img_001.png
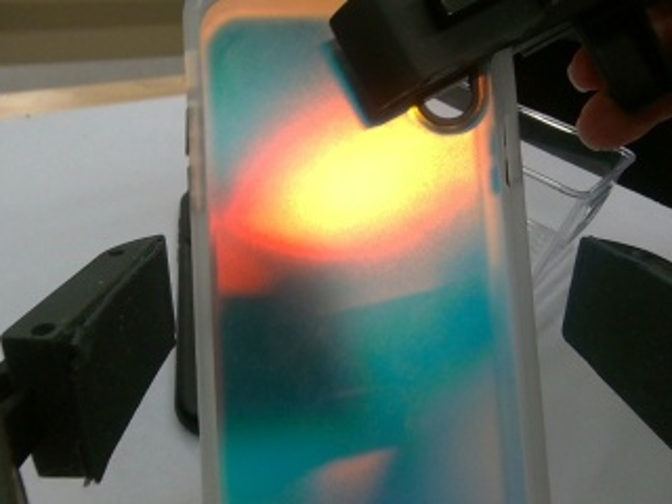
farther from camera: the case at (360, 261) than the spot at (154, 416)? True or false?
false
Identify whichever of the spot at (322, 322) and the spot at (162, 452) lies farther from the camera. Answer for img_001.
the spot at (162, 452)
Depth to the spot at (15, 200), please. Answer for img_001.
264 millimeters
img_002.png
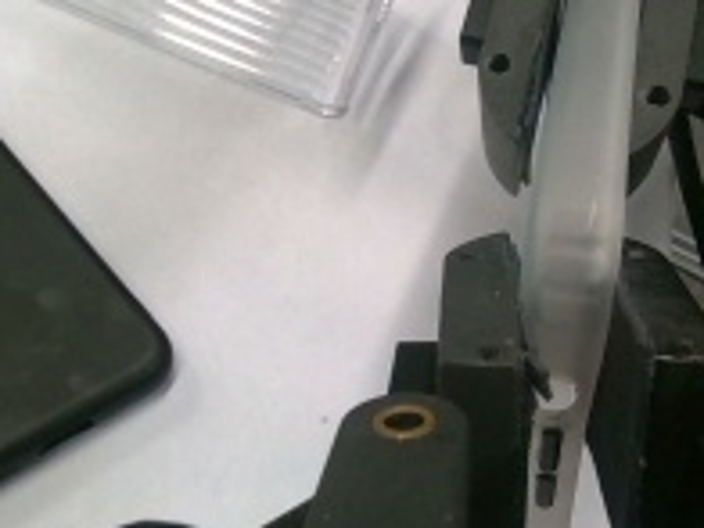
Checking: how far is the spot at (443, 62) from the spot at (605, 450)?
303 millimeters
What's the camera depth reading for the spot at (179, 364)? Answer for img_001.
187 millimeters
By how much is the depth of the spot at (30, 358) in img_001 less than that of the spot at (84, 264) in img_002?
182 millimeters
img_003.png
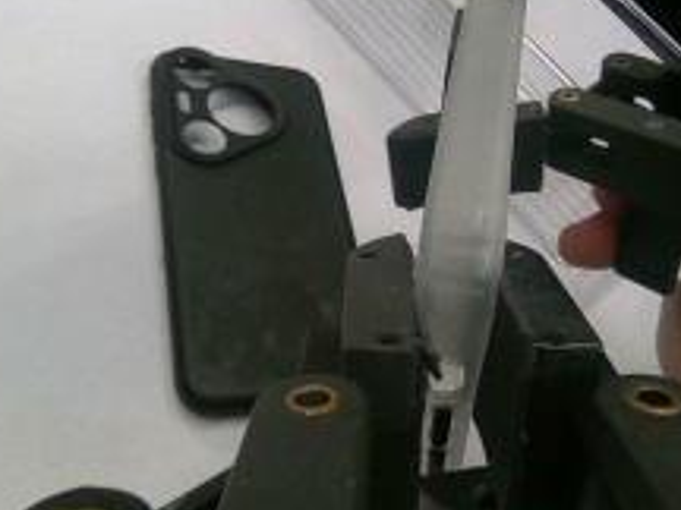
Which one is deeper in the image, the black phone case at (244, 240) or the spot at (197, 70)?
the spot at (197, 70)
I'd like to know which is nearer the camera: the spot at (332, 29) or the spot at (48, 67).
the spot at (48, 67)
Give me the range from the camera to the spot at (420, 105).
358 millimeters
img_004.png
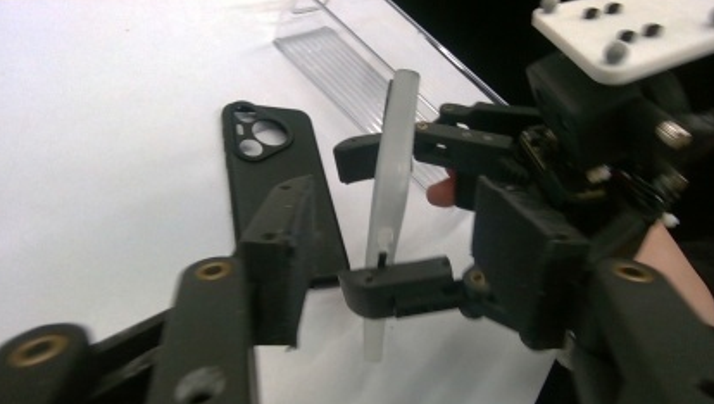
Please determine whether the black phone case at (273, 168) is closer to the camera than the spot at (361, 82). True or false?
true
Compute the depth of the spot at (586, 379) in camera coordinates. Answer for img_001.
233 millimeters
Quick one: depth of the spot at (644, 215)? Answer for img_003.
176 millimeters
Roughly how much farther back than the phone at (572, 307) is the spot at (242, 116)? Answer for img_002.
224 millimeters
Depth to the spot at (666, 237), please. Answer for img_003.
175 millimeters
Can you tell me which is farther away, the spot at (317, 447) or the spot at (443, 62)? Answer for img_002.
the spot at (443, 62)
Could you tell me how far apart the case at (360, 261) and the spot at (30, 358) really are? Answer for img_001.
62 millimeters
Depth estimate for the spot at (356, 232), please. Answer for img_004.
302 millimeters
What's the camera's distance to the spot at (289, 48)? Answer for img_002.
341 millimeters
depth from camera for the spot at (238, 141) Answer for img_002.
301 millimeters
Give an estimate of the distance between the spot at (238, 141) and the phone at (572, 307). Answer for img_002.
230 millimeters
